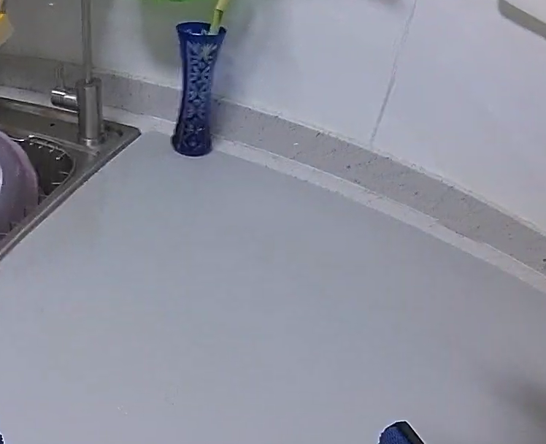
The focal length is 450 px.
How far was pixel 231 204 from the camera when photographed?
0.534m

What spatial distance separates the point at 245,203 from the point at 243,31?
0.231m

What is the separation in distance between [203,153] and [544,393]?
52.5cm

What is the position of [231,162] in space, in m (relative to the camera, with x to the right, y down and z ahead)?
(-0.055, -0.081, 0.604)

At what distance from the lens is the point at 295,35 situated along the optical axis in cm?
53.9

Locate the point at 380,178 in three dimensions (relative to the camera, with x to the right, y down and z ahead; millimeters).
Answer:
(148, -62, 604)

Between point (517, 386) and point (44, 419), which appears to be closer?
point (44, 419)

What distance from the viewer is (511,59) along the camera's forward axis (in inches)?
18.11

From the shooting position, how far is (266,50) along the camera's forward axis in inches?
22.14

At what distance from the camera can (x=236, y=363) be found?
0.369 m

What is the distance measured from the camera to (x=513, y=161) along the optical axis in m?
0.530

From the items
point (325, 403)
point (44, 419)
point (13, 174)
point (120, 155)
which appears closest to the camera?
point (44, 419)

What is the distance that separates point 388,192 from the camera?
611 millimetres

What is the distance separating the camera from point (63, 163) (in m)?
0.550

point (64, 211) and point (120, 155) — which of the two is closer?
point (64, 211)

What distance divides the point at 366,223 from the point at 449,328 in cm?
17.0

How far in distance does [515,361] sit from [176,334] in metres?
0.380
